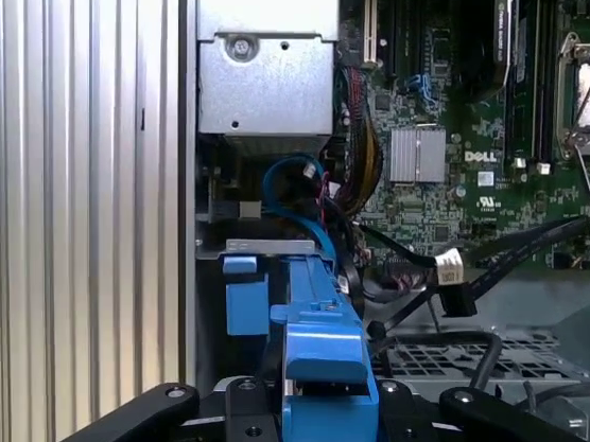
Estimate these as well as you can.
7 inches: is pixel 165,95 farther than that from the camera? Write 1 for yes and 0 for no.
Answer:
1
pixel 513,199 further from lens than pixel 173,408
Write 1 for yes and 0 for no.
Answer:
1
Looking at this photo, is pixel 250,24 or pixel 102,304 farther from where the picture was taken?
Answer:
Pixel 102,304.
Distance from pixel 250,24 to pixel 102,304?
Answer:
Approximately 10.7 inches.
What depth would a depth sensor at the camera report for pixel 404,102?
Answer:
Approximately 13.5 inches.
